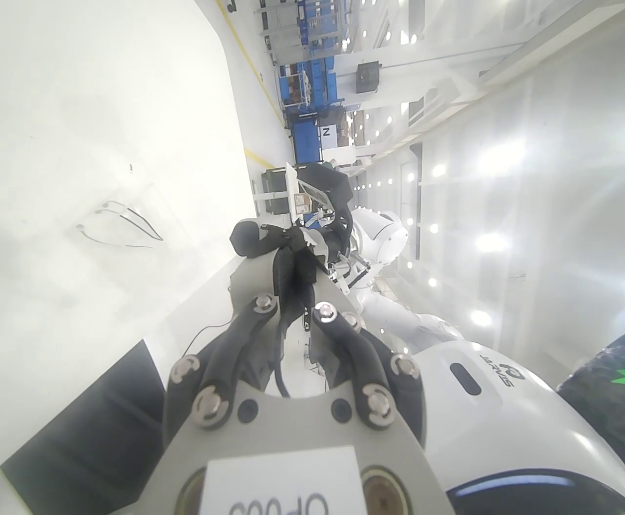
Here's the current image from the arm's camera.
I need to know which is nearer the camera, the spot at (553, 454) or the spot at (141, 372).
[A] the spot at (141, 372)
[B] the spot at (553, 454)
Answer: B
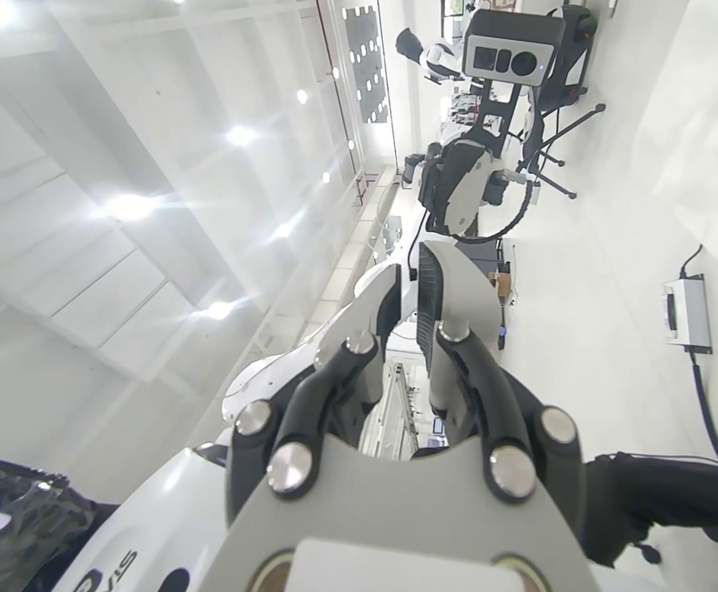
I need to know which is nearer the camera, the spot at (85, 472) or the spot at (623, 410).
[A] the spot at (85, 472)
[B] the spot at (623, 410)
Answer: B
